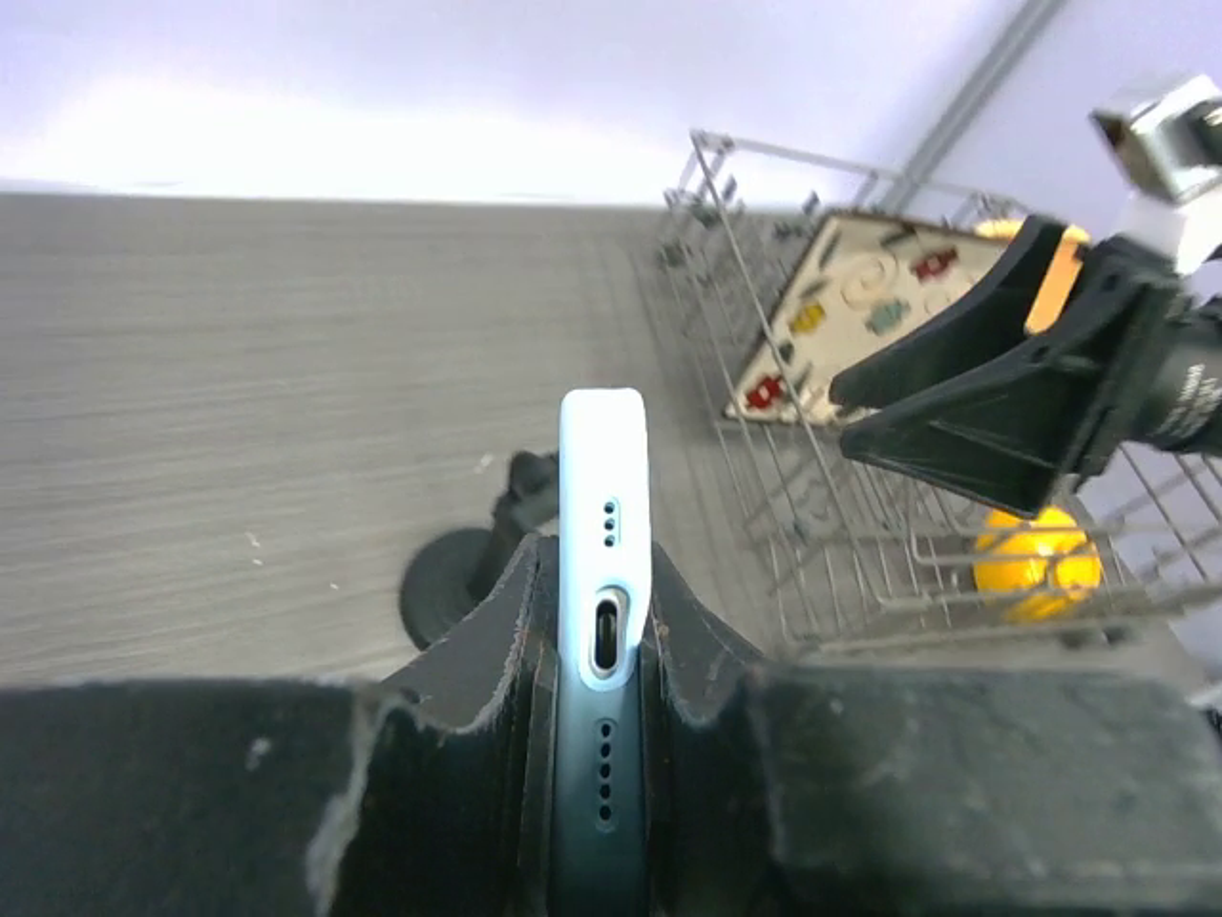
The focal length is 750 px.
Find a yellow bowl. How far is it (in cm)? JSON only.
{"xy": [1045, 554], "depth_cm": 60.6}
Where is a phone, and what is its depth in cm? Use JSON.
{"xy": [600, 877], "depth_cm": 8.6}
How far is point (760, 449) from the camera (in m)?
0.74
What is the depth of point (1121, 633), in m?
0.73
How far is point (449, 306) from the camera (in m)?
0.72
